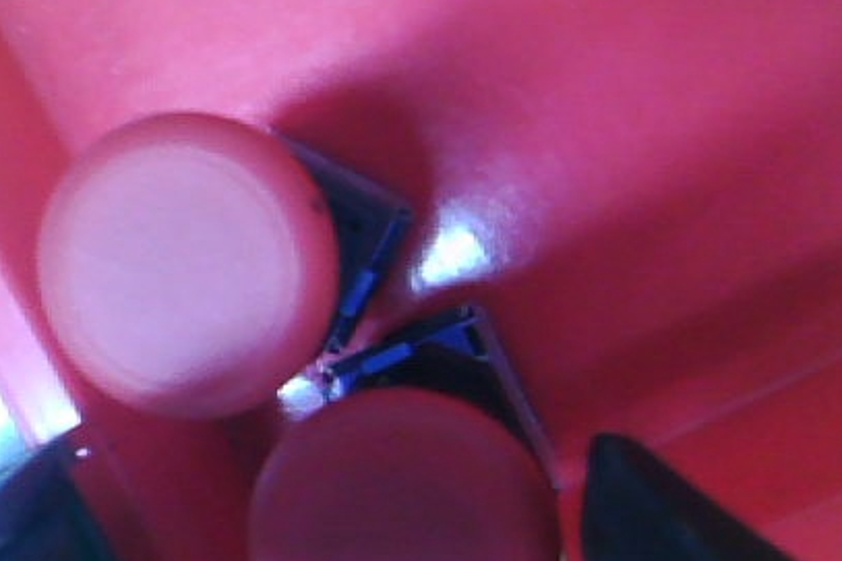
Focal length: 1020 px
### If this photo were printed and then turned round through a full circle, which side would the red tray @ (650,30) be on, left or right?
A: left
B: right
B

### Gust hitting the red tray @ (650,30) on its centre-facing side: would it move right or left in the photo?
A: right
B: left
A

